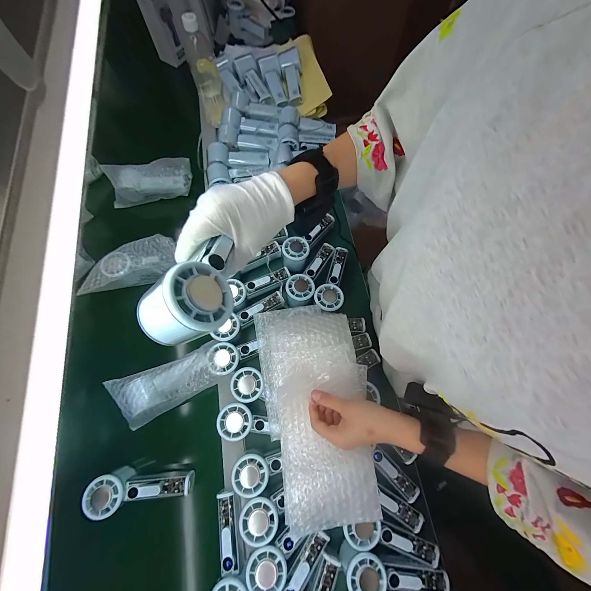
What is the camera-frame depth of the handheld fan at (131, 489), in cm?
41.5
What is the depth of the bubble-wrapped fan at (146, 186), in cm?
61.4
